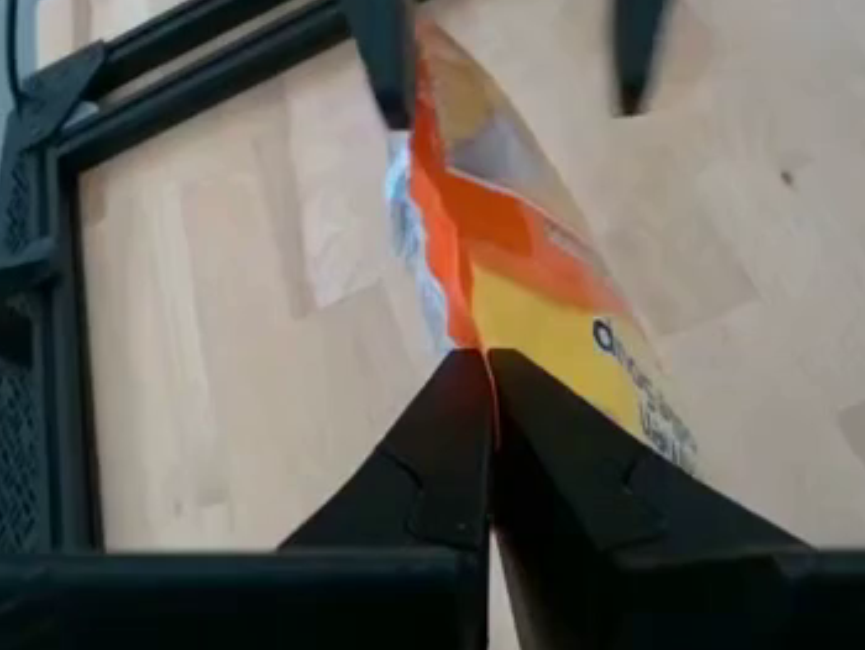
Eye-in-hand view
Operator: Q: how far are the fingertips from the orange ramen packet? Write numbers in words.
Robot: fifteen millimetres
